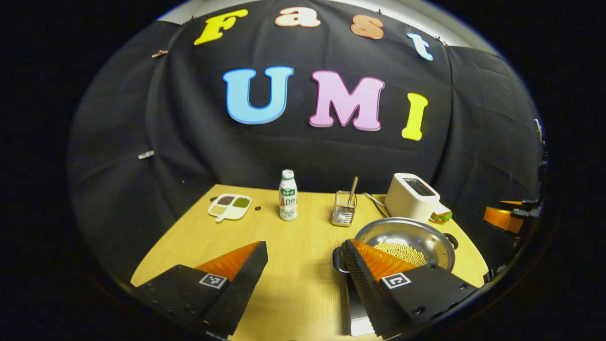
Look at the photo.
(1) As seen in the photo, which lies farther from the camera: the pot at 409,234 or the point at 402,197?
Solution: the point at 402,197
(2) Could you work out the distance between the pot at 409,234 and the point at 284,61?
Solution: 914 millimetres
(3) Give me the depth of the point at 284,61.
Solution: 584 millimetres
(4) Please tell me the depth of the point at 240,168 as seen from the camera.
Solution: 782 millimetres
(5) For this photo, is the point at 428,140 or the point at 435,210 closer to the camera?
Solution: the point at 435,210
